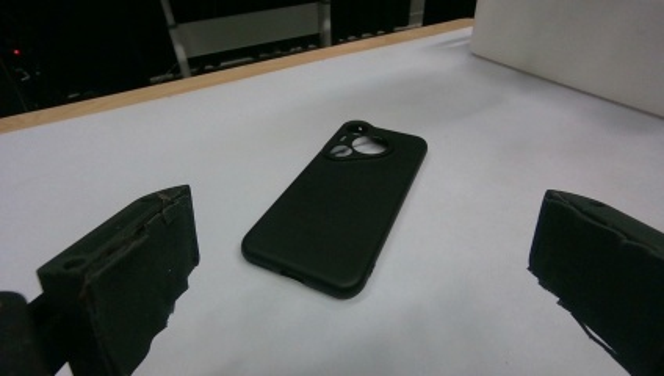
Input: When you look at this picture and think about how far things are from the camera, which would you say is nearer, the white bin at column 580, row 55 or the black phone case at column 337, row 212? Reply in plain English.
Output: Looks like the black phone case.
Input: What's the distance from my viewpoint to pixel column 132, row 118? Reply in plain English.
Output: That's 33.9 cm.
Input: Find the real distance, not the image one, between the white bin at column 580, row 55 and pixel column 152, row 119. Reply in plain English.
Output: Around 43.9 cm, point to point.
